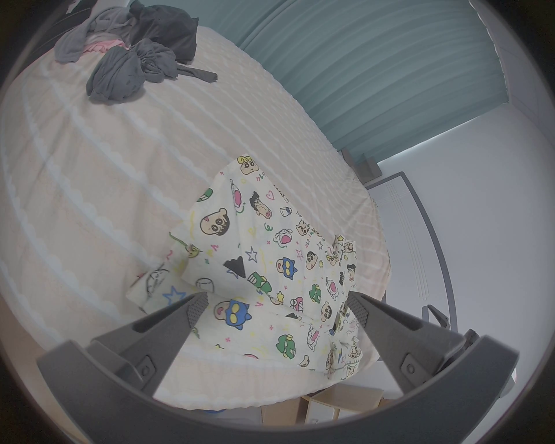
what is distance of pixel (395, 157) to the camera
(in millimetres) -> 1299 millimetres.
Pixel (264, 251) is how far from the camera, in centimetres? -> 27.3 centimetres.
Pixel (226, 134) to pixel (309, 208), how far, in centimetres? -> 30.2 centimetres.
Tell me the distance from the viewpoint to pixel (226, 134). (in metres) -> 0.303 metres.
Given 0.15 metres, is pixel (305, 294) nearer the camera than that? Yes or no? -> No.
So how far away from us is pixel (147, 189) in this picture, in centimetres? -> 16.3 centimetres.
